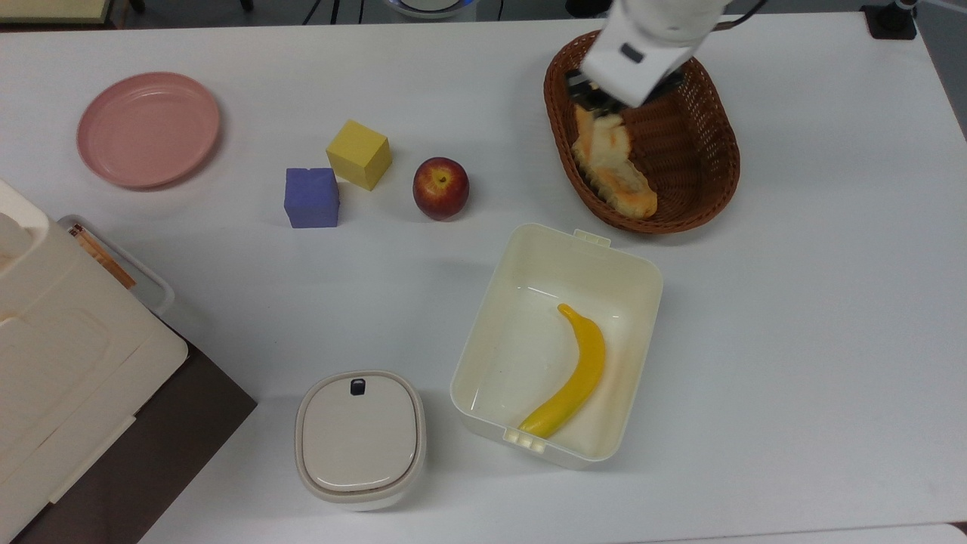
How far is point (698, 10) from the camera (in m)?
0.521
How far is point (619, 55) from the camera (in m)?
0.577
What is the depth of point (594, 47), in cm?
57.9
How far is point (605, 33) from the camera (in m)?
0.578
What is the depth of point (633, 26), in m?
0.570
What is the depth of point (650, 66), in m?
0.574
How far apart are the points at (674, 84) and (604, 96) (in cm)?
7.3
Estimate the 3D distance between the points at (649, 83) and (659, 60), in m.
0.021
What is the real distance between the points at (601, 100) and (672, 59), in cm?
16.2
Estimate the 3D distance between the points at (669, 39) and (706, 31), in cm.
3.0
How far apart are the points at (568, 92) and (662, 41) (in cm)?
14.7
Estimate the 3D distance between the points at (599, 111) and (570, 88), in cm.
7.0
